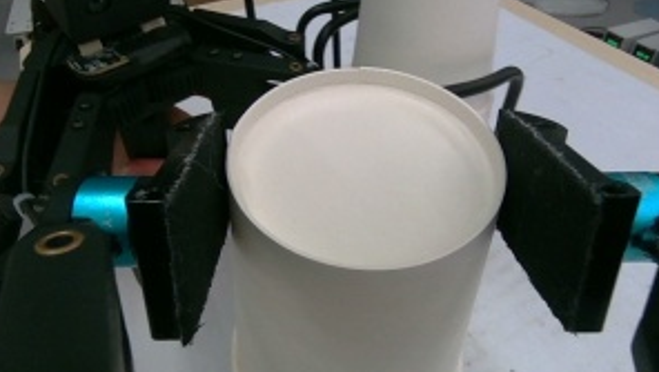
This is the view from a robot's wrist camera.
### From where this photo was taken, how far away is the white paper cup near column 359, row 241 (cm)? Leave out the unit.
8.6

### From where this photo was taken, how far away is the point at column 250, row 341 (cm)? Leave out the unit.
11.4

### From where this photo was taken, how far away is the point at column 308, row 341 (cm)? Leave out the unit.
9.6

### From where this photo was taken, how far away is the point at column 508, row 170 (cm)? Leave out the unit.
9.9

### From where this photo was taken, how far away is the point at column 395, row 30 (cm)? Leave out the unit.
20.3

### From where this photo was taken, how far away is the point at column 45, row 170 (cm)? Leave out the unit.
16.0

